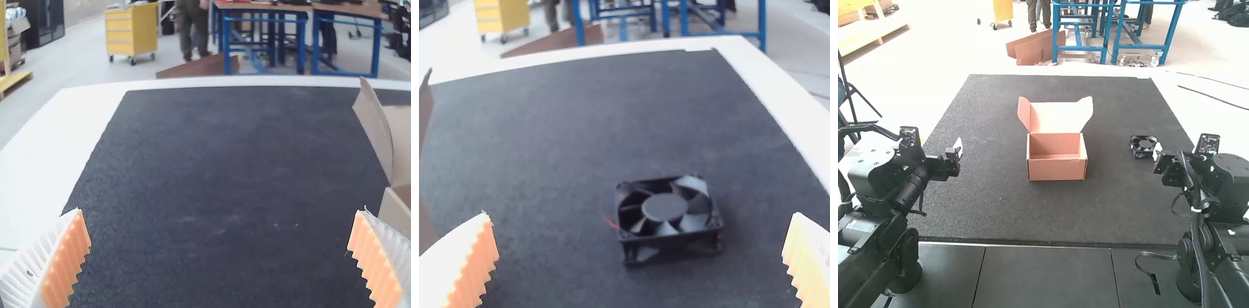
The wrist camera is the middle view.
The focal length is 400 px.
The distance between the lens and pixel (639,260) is one foot.
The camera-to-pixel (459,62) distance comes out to fifteen feet.
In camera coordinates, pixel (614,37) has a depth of fourteen feet.
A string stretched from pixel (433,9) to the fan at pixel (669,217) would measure twenty-nine feet.
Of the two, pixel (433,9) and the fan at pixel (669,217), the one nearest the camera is the fan at pixel (669,217).
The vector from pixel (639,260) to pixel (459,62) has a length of sixteen feet.
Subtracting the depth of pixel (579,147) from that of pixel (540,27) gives sixteen feet.
